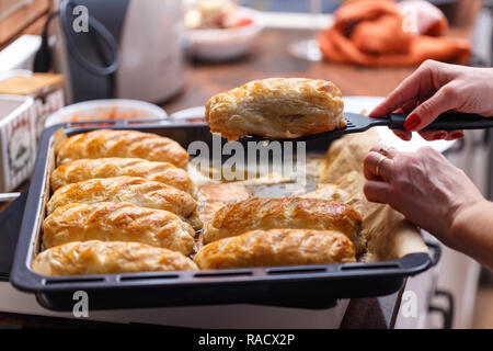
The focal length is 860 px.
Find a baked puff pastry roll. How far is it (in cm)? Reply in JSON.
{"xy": [109, 258], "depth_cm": 76.3}
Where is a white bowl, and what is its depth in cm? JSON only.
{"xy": [106, 111], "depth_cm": 115.6}
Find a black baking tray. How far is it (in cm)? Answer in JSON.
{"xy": [197, 282], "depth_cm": 71.8}
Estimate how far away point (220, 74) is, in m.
1.529
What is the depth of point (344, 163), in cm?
101.3
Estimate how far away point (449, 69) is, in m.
0.922
